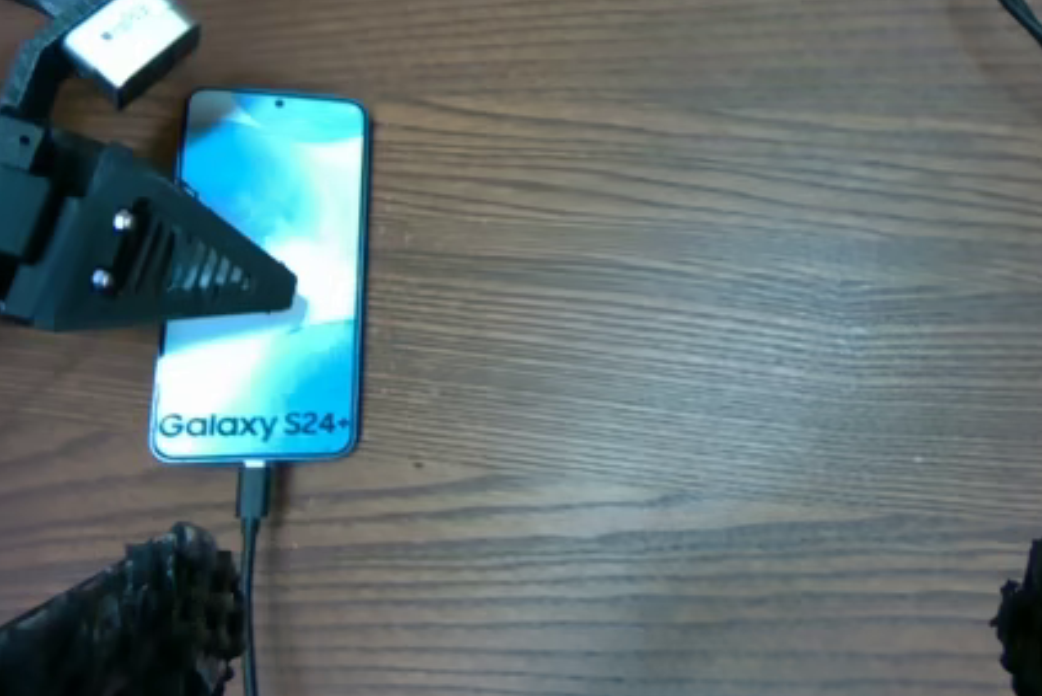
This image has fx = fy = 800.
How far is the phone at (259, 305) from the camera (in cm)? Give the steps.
True size: about 16.3 cm
Edges: (254, 459), (268, 91)
Size in the image = sqrt((268 - 254)^2 + (459 - 91)^2) = 368 px
Distance = focal length * true size / size in the image = 800 * 16.3 / 368 = 35.4 cm
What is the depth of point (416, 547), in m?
0.320
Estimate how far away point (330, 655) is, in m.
0.315
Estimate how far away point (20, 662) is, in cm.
6.2
